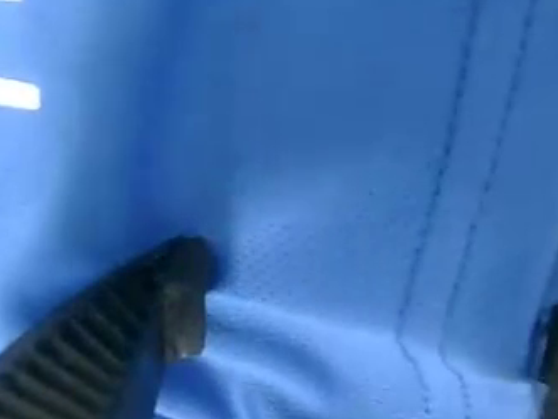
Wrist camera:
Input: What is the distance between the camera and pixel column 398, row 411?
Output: 5.0 in
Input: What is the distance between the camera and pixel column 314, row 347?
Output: 4.9 in
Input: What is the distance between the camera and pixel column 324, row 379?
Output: 5.0 in
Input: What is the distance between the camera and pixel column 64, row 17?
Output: 4.0 in
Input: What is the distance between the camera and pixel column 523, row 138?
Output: 4.0 in
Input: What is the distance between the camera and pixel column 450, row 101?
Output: 3.9 in
